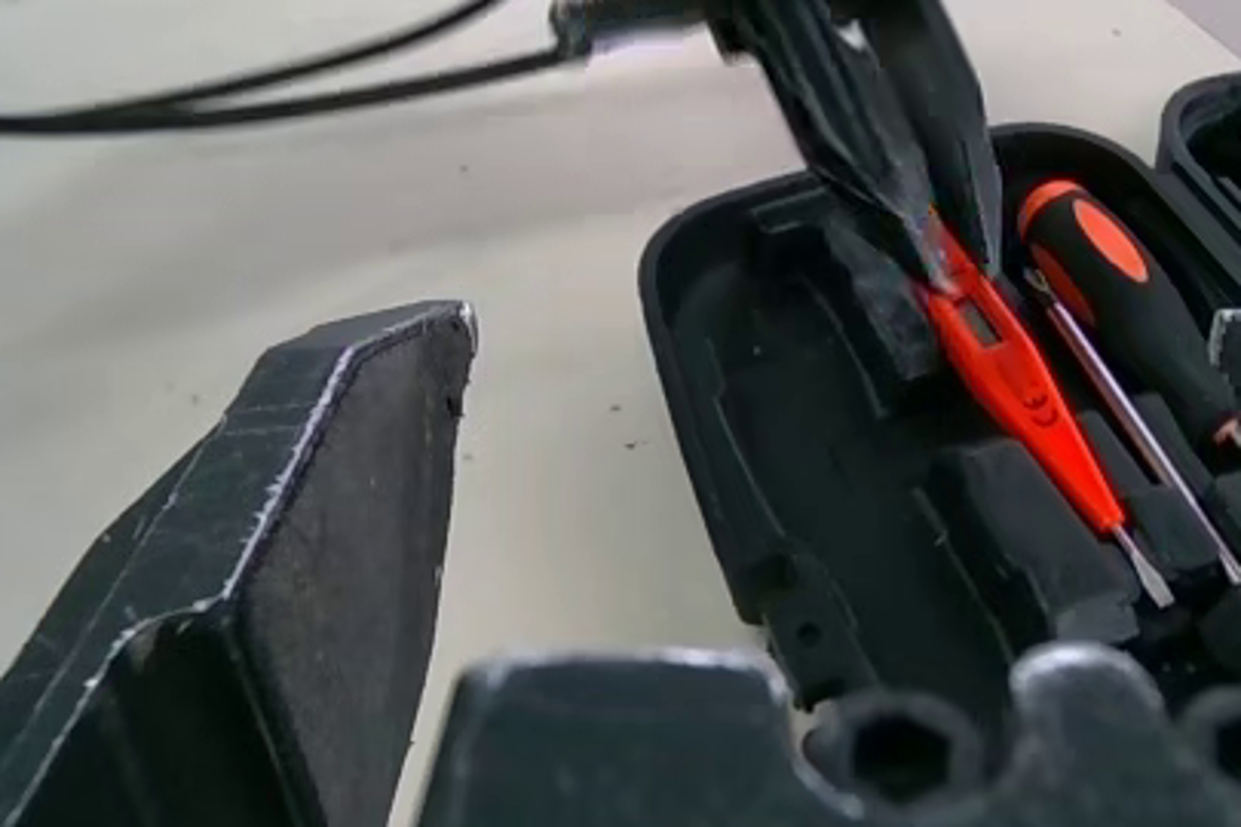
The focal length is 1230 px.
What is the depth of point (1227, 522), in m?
0.250
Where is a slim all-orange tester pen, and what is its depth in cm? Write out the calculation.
Location: (1021, 381)
Opposite edges: (944, 284), (1170, 601)
Span in the image = √((1170 - 944)² + (601 - 284)²) = 389 px
Physical span ≈ 8.3 cm
Distance from the camera = focal length · physical span / span in the image = 1230 · 8.3 / 389 = 26.2 cm
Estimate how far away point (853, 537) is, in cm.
26.1
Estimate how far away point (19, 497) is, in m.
0.269
